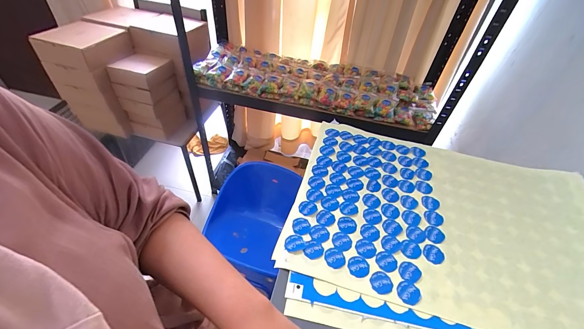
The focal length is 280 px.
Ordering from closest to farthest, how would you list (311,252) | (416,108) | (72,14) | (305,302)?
(305,302), (311,252), (416,108), (72,14)

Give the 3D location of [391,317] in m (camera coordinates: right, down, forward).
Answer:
(0.118, 0.181, 0.327)

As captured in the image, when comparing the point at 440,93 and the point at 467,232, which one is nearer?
the point at 467,232

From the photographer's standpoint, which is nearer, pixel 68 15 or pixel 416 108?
pixel 416 108

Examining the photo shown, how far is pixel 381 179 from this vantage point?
480 millimetres

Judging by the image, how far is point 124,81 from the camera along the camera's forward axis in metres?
1.02

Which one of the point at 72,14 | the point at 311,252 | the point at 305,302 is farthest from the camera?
the point at 72,14

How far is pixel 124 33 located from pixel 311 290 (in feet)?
4.00

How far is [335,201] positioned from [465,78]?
24.05 inches

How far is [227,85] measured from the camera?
102.9 cm

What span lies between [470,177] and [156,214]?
51.5 centimetres

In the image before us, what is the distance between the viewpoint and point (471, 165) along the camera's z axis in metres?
0.53

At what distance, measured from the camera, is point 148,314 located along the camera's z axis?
19.0cm

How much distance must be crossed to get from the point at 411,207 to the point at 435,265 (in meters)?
0.10

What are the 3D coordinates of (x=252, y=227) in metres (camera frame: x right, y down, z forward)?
(-0.161, 0.259, 1.136)

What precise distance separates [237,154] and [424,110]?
1.00m

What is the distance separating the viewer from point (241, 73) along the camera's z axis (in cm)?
103.0

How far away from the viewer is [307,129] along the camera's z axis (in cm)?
159.3

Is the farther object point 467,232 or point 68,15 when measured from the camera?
point 68,15

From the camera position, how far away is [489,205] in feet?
1.50

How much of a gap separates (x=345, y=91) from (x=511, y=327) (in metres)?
0.83

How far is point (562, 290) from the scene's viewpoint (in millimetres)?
365

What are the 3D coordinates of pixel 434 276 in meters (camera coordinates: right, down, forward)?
(0.187, 0.146, 0.362)
